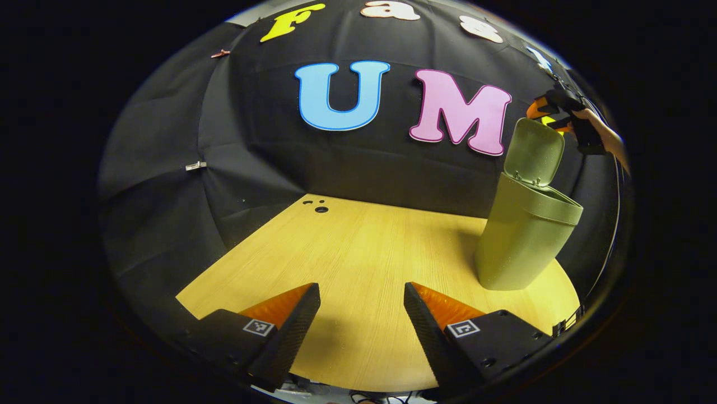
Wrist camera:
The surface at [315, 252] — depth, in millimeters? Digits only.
469
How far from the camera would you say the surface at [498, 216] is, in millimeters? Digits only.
349
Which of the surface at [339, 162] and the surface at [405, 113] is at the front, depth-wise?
surface at [405, 113]
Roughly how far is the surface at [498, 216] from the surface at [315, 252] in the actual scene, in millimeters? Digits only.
495
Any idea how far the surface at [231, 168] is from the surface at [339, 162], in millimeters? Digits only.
493
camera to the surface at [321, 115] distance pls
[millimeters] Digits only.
544
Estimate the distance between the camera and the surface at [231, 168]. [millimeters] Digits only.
633
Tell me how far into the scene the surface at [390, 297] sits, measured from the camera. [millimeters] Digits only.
343
